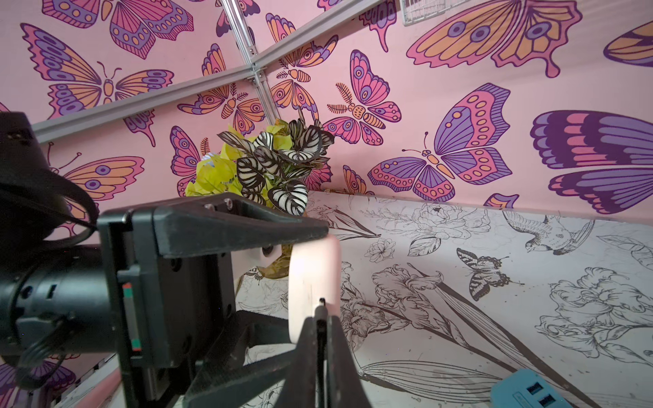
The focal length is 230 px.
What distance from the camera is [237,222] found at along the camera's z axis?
106 millimetres

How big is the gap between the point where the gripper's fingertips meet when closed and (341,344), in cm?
2.0

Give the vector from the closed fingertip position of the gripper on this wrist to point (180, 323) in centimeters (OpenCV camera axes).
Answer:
(-6.8, 0.4, 1.4)

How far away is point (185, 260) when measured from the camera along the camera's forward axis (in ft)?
0.378

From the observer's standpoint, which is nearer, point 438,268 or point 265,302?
point 438,268

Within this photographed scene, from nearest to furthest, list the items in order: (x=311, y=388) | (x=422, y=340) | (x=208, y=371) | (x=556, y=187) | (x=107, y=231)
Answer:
(x=311, y=388) → (x=107, y=231) → (x=208, y=371) → (x=422, y=340) → (x=556, y=187)

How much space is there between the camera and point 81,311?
10.7 centimetres

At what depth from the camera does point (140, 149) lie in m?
0.520

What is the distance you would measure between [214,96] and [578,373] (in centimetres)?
79.1

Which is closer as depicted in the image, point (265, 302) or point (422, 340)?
point (422, 340)

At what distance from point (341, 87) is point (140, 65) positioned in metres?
0.450

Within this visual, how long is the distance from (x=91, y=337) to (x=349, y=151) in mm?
592

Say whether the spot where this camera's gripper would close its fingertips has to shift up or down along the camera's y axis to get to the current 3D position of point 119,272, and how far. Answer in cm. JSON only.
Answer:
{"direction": "up", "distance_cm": 2.2}

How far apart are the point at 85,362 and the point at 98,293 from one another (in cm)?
61.0

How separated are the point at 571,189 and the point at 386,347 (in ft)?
1.297

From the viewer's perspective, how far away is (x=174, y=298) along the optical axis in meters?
0.107

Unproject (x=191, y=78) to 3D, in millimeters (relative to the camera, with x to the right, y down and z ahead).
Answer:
(-325, -284, 577)

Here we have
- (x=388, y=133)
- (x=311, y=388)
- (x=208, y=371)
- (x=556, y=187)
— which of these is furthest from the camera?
(x=388, y=133)

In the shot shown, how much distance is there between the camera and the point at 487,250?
367 millimetres

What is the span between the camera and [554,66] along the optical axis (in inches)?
12.88

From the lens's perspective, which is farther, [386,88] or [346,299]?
[386,88]

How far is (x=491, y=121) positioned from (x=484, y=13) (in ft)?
0.506

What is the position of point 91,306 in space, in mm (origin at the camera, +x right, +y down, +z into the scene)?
(-107, 47, 107)

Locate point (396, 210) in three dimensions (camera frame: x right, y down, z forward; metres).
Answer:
(0.176, 0.022, 0.535)

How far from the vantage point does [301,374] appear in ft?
0.216

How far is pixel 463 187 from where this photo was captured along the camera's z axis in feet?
1.610

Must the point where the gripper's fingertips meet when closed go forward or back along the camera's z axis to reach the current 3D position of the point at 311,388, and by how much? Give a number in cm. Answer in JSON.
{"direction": "back", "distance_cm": 3.4}
